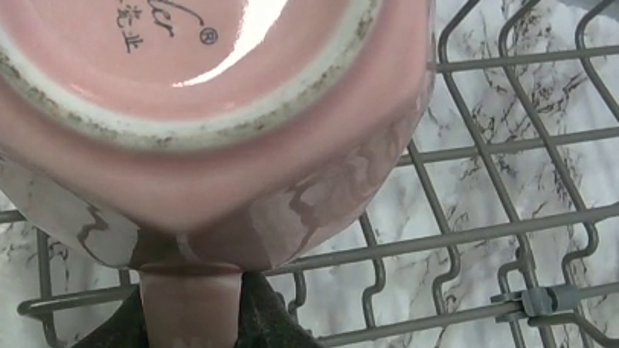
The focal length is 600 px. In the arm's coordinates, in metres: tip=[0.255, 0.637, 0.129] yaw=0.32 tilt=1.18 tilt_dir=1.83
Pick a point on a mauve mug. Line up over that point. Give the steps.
Mauve mug: at (176, 26)
Where the gripper would land: (204, 279)
Error right in the image ≈ -0.014 m
Error up in the image ≈ 0.021 m
Image right, in the arm's axes = (cos(yaw), sin(yaw)) = (cos(0.32), sin(0.32)) = (0.949, 0.315)
Image up, in the arm's axes = (-sin(yaw), cos(yaw)) = (-0.315, 0.949)
Move = error right × image right + error up × image up = -0.014 × (0.949, 0.315) + 0.021 × (-0.315, 0.949) = (-0.020, 0.016) m
Target = tip + move = (0.255, 0.637) + (-0.020, 0.016) = (0.235, 0.653) m
Distance to move = √((-0.020)² + 0.016²) = 0.026 m
Lined up before moving (within 0.02 m)? 0.026 ≥ 0.02, so no
